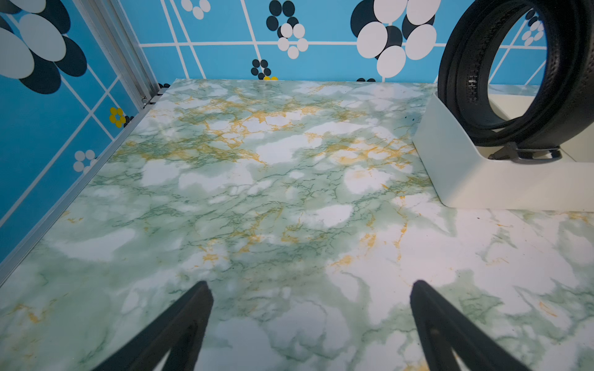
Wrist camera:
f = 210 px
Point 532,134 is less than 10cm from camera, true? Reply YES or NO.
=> NO
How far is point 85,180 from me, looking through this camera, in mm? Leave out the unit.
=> 247
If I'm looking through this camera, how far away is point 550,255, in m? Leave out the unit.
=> 0.199
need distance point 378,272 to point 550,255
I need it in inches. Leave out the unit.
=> 6.8
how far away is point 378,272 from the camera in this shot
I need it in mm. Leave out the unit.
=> 184
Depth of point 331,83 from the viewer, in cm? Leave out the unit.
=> 42.7
